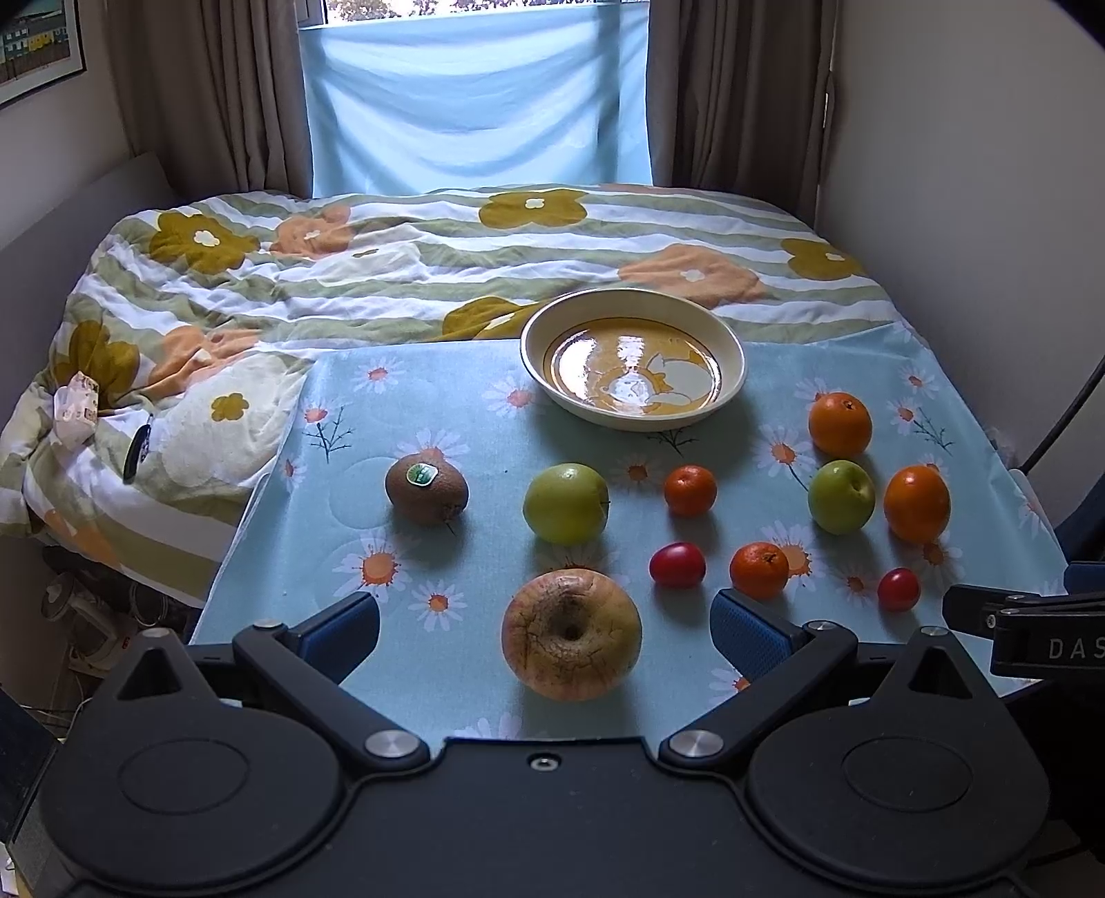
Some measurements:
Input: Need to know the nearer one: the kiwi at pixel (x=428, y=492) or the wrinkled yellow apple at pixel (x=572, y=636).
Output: The wrinkled yellow apple.
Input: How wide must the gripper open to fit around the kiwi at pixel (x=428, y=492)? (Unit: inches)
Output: Approximately 2.0 in.
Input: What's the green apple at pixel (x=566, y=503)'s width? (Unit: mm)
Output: Approximately 53 mm.
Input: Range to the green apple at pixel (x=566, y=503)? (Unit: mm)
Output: Approximately 311 mm.
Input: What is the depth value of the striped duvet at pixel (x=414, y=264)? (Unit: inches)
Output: Approximately 38.9 in.
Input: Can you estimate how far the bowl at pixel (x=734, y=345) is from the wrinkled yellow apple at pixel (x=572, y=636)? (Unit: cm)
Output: Approximately 31.5 cm.
